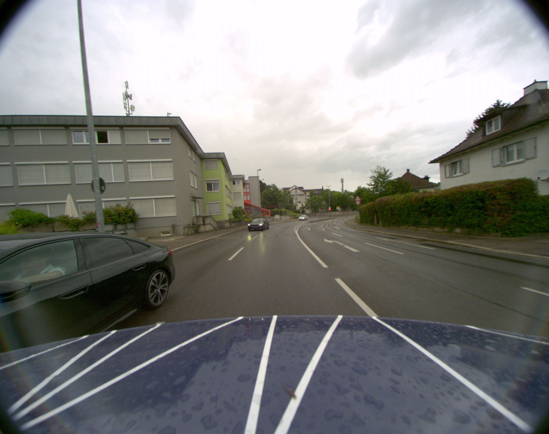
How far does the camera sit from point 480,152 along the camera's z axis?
15253mm

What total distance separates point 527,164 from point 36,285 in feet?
71.5

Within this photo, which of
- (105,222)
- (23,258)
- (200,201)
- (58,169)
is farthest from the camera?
(200,201)

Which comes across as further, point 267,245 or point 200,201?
point 200,201

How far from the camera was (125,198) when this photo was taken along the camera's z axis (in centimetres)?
1663

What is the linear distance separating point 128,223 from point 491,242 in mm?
22402

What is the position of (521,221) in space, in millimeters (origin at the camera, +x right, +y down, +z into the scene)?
(10820, 112, 8471)

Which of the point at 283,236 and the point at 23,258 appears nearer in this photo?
the point at 23,258

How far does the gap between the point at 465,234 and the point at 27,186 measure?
3082cm

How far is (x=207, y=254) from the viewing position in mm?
9208

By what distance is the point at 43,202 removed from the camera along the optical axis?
1575 centimetres

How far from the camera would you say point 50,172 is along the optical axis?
15.8 m

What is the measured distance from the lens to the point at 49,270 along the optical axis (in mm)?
2288

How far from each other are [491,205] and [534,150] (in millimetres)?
7805

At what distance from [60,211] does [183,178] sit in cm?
995

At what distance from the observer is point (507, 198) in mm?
8418

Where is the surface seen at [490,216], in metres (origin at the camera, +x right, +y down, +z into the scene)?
(9.99, -0.13, 8.95)

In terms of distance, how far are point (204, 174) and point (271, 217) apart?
955 inches

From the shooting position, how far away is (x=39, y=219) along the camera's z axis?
1200cm

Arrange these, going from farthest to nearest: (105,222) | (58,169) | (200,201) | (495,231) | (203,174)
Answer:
(203,174) → (200,201) → (58,169) → (105,222) → (495,231)

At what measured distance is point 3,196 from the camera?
1535 centimetres

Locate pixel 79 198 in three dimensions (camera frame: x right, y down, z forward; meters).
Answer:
(-16.42, -1.74, 16.12)

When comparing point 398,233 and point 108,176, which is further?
point 108,176
